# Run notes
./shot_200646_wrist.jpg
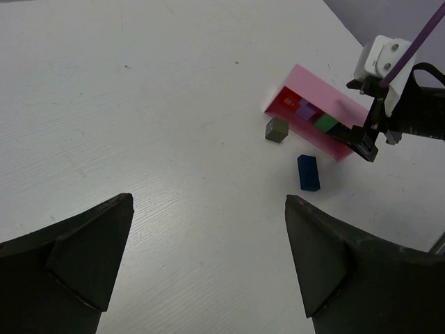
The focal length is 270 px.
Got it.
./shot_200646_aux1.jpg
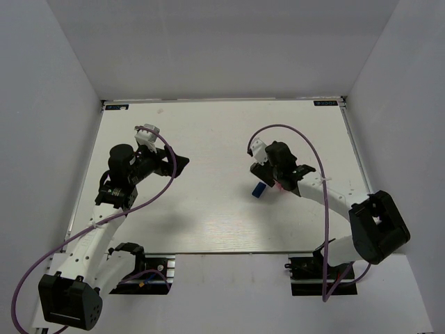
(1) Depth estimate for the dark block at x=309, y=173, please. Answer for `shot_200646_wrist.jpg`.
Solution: 17.8 inches.
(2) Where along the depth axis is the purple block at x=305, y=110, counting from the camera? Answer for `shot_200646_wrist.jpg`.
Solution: 19.1 inches.
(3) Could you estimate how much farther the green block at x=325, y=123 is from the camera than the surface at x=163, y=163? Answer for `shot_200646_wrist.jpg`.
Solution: 3.6 inches.
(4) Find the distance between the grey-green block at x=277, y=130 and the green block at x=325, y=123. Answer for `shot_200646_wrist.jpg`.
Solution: 4.1 inches.
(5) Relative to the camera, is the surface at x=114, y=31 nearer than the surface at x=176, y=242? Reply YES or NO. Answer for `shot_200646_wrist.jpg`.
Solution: NO.
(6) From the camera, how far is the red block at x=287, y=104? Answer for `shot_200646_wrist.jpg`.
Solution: 19.3 inches.
